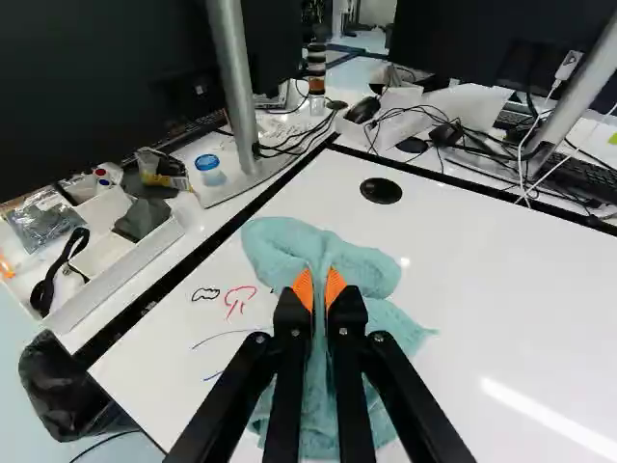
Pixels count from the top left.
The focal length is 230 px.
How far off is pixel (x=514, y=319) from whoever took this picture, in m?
0.308 metres

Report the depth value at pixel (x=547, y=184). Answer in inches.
18.4 inches

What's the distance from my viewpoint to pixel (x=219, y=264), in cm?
36.4 centimetres

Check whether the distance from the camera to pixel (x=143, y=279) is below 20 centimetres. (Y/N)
N

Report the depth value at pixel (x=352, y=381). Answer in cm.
10.1 centimetres

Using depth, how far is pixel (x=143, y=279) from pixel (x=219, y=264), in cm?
16.2 centimetres

